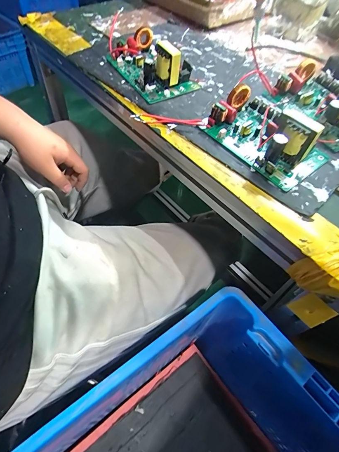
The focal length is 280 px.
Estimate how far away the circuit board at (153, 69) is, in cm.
43.3
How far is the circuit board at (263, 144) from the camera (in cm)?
34.0
